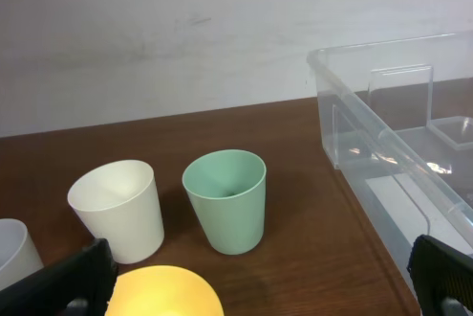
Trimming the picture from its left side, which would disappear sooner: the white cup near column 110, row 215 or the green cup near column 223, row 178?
the white cup

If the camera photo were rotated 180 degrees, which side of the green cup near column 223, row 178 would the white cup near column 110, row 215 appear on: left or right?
right

